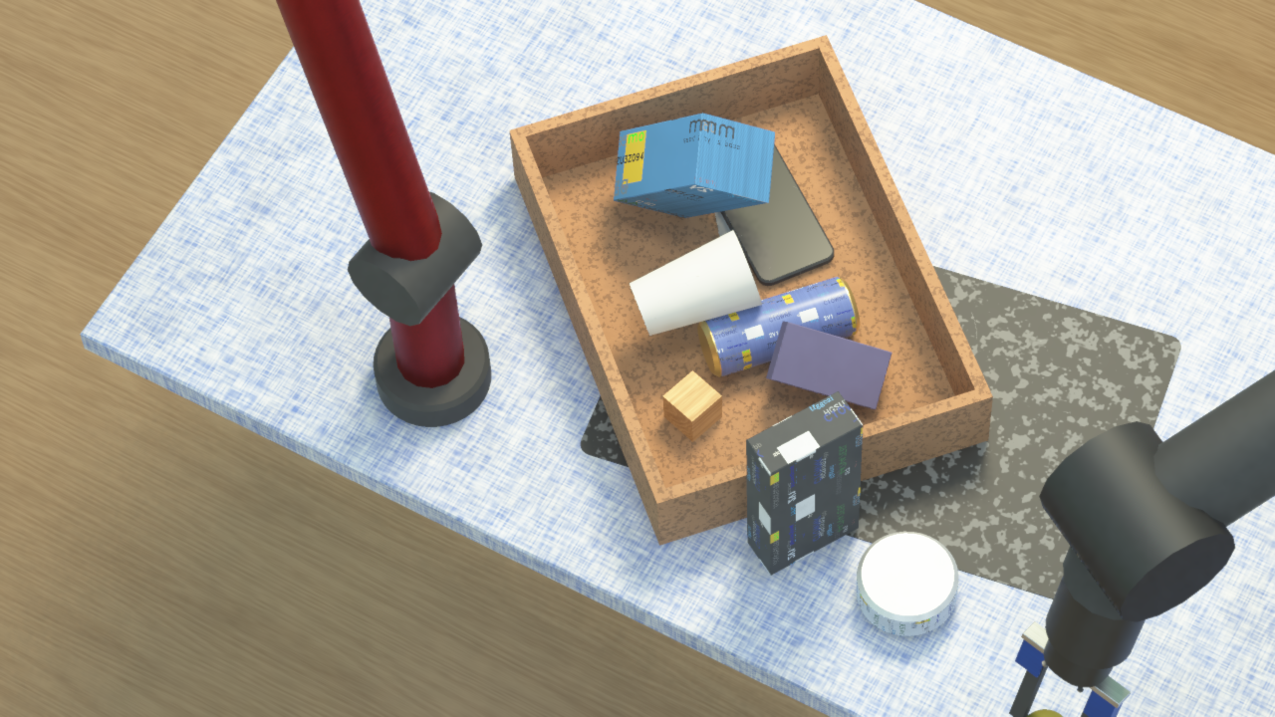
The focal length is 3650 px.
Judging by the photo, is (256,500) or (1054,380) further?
(256,500)

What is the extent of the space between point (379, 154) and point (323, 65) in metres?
0.11

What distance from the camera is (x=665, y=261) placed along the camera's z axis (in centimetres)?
324.4

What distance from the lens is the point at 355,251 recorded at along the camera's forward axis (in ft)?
10.71

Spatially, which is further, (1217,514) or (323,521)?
(323,521)

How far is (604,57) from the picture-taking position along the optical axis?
3.37 metres

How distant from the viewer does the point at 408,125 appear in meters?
3.33

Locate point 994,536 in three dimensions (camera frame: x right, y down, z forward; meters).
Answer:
(0.303, 0.151, 3.097)

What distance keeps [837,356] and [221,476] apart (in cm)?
118.4

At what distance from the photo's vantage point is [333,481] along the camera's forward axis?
410.9 centimetres

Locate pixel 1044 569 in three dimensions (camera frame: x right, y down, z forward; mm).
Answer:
(343, 178, 3079)

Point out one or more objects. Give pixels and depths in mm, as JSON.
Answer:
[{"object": "cup", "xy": [696, 287], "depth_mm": 3121}]

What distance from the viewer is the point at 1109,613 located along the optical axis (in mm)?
2716

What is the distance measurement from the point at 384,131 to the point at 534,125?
15.26 inches

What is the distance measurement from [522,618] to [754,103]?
905mm

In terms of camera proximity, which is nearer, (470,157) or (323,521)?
(470,157)

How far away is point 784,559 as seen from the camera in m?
3.07

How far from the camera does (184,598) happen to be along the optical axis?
4039mm
